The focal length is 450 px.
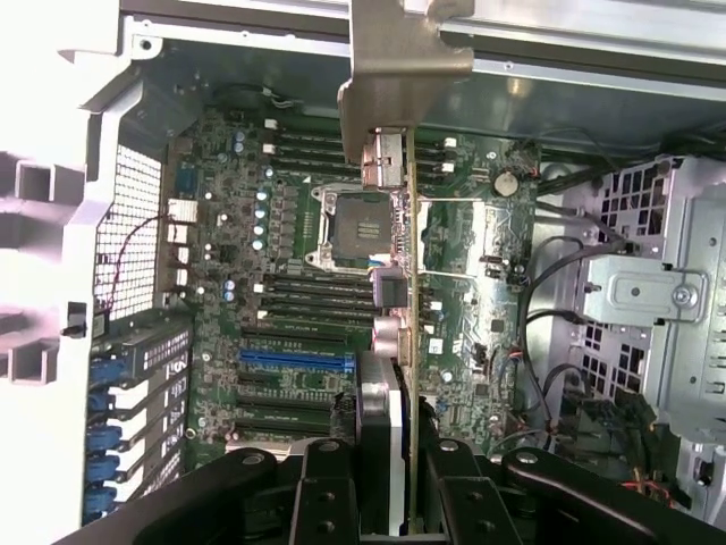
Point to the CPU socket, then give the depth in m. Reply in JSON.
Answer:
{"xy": [346, 223], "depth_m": 0.379}

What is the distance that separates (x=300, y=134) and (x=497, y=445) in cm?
32.1

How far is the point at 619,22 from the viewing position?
395 mm

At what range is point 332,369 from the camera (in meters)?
0.387

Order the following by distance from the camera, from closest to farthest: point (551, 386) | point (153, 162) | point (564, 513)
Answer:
1. point (564, 513)
2. point (153, 162)
3. point (551, 386)

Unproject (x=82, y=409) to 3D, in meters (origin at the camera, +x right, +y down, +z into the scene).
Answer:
(-0.149, 0.070, 0.235)

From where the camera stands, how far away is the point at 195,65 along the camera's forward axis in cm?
27.4

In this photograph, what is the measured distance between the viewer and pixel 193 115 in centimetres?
32.0

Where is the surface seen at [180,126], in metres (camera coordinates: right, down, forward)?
(-0.129, -0.108, 0.317)

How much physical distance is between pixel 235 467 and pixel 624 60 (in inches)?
10.50

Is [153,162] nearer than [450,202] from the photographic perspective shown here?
Yes

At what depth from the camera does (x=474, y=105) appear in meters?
0.307

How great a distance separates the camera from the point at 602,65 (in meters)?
0.234

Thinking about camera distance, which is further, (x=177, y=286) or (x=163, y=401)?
(x=177, y=286)

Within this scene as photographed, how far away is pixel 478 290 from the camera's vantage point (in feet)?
1.272

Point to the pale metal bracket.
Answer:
(397, 68)

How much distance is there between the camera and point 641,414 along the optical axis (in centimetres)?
30.9

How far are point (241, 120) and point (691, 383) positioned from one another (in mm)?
400

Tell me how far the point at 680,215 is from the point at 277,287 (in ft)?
1.009
